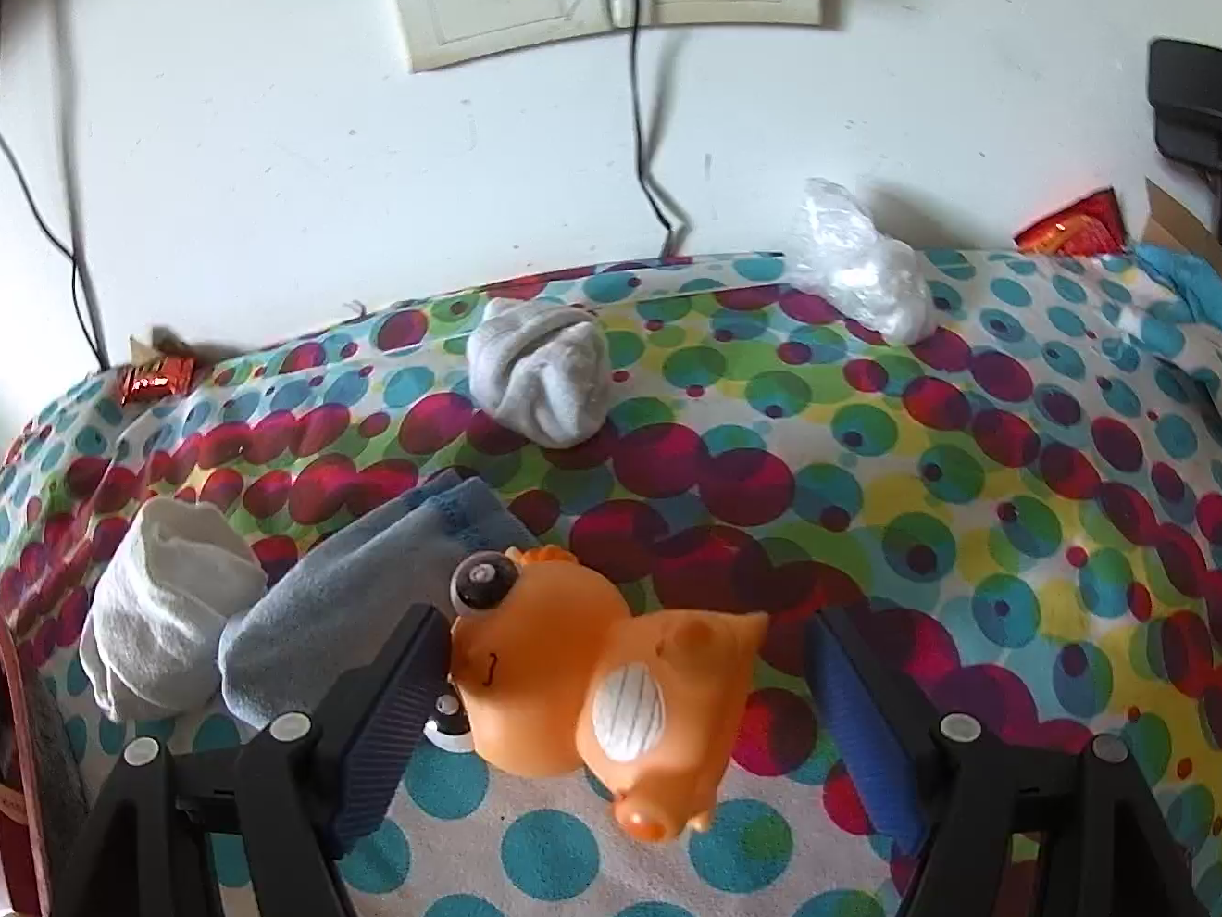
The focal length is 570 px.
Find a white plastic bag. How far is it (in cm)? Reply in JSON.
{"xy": [866, 260], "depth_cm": 19.7}
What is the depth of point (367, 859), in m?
0.113
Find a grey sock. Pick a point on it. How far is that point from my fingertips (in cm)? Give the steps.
Where the fingertips would meet: pixel (628, 612), depth: about 12.9 cm
Grey sock: pixel (541, 366), depth: about 17.9 cm
Ahead = object depth - fingertip depth = 17.9 - 12.9 = 5.0 cm
Right of the fingertips: about -2.8 cm
Down from the fingertips: about -6.5 cm
Total distance = sqrt(ahead^2 + right^2 + down^2) = sqrt(5.0^2 + (-2.8)^2 + (-6.5)^2) = 8.7 cm
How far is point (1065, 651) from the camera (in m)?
0.123
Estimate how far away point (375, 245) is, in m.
0.250
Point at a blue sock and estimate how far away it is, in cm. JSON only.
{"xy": [355, 584], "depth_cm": 13.1}
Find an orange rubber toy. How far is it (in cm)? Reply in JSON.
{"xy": [596, 677], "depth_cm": 10.3}
